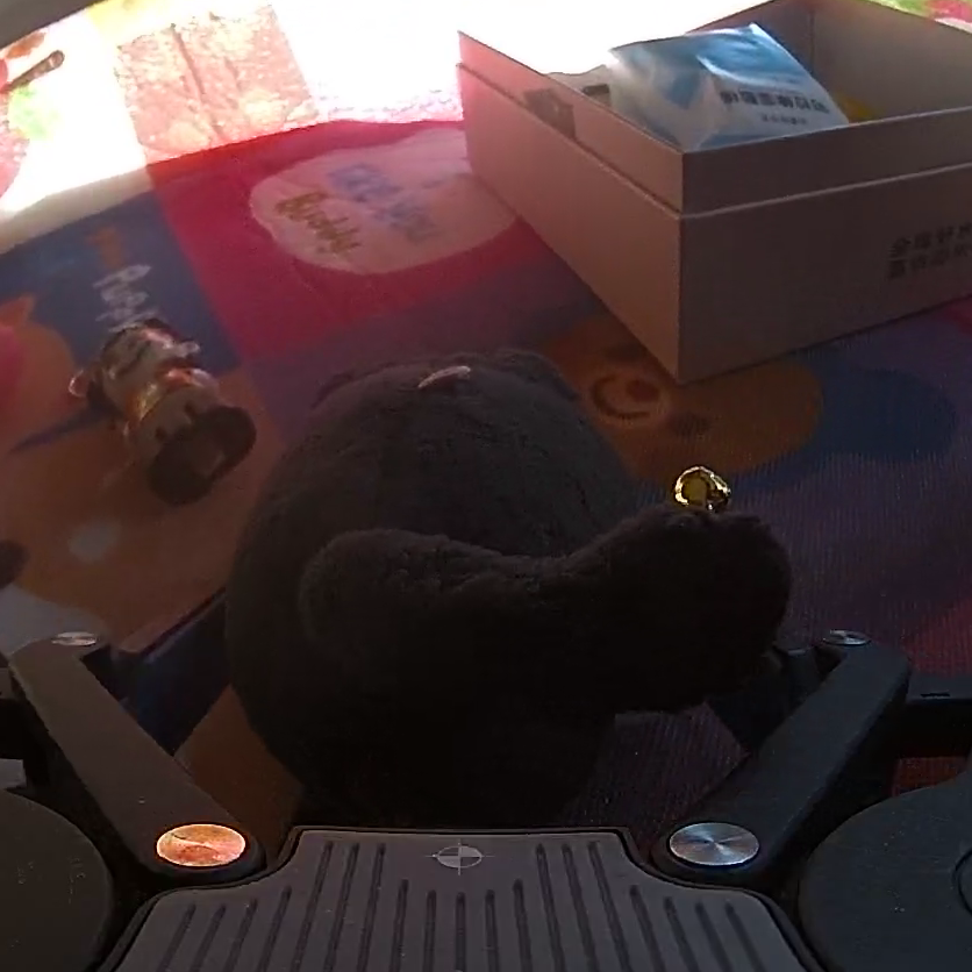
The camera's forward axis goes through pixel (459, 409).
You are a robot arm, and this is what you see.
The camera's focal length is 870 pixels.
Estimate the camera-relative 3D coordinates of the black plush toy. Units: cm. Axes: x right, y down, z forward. (0.0, 2.1, 9.1)
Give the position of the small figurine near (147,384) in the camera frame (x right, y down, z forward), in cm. (-8.5, 0.1, 23.1)
